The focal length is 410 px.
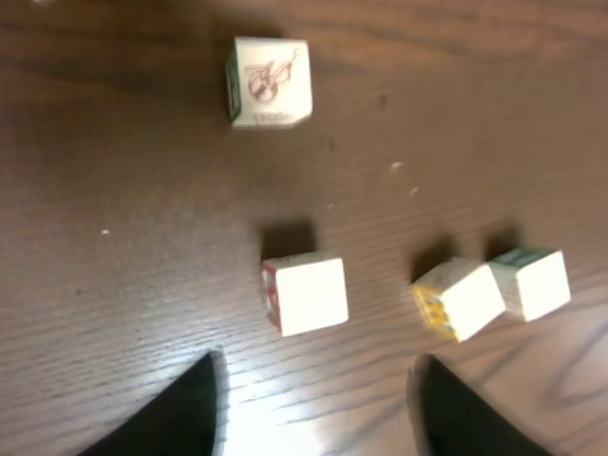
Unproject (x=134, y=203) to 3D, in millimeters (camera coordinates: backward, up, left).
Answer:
(-183, 11, 74)

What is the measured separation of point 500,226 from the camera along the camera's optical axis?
25.0 centimetres

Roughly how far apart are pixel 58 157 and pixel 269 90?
91mm

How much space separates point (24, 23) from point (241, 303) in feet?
0.482

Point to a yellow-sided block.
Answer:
[457,298]

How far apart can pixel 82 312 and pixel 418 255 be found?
0.556ft

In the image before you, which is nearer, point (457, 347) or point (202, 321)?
point (202, 321)

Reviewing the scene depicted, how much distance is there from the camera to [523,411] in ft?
0.866

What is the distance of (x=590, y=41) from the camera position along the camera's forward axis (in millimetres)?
268

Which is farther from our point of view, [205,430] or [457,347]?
[457,347]

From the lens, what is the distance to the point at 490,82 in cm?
24.2

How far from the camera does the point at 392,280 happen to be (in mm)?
227

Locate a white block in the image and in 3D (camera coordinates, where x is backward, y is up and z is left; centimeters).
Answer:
(307, 294), at (-18.0, -2.9, -0.2)

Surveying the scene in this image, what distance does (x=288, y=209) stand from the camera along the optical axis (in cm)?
20.6

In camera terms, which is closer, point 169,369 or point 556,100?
point 169,369

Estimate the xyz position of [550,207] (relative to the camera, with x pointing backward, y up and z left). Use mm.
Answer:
(-263, 14, -162)

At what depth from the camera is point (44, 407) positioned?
17.6 cm

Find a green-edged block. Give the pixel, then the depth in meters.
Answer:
(533, 281), 0.223 meters

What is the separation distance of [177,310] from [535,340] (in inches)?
8.90

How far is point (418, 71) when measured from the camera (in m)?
0.226
